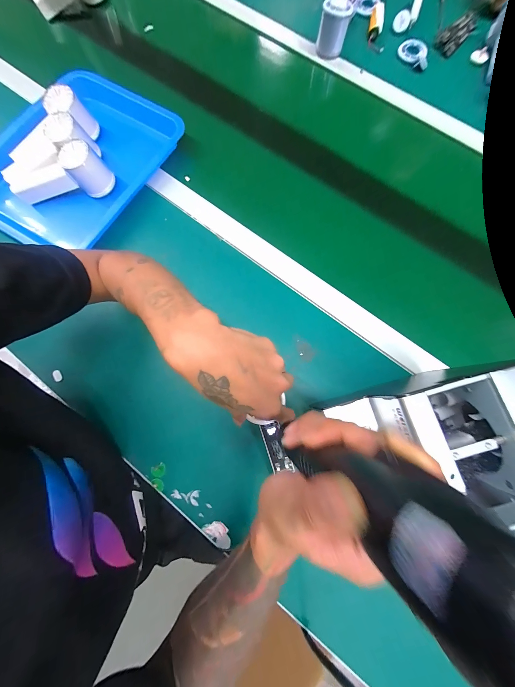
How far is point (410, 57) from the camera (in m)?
0.49
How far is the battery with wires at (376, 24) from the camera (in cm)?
49.7
